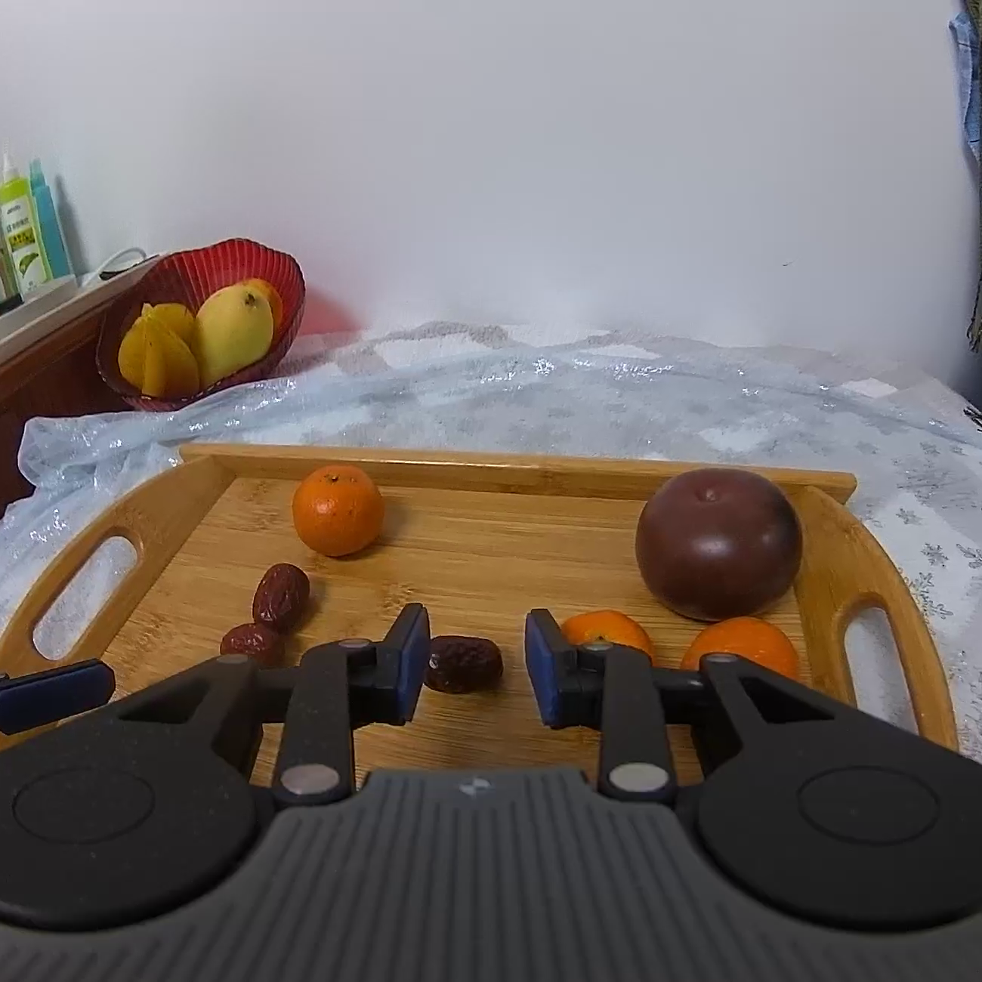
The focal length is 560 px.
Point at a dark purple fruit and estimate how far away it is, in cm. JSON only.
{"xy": [720, 533], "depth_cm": 18.4}
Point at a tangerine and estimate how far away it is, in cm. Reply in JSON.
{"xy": [338, 502], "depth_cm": 24.0}
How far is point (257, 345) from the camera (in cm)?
44.6
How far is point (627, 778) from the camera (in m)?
0.058
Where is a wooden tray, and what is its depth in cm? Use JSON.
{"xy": [485, 540], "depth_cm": 25.4}
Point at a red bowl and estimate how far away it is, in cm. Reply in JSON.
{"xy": [183, 277], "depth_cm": 53.2}
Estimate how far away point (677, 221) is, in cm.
47.6
